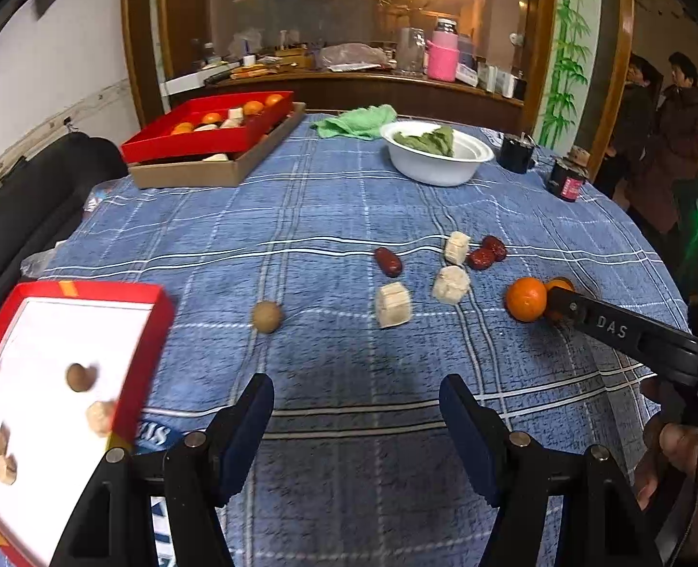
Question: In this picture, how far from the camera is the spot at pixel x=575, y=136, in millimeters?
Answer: 691 millimeters

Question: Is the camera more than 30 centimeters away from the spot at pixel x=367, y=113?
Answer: yes

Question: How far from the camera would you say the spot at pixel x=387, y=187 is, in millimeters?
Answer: 347 millimeters

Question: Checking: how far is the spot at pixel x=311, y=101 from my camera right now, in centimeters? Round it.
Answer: 72 centimeters

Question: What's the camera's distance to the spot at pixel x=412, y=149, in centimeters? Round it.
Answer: 31 centimeters

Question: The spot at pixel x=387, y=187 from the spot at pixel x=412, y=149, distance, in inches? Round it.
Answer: 2 inches

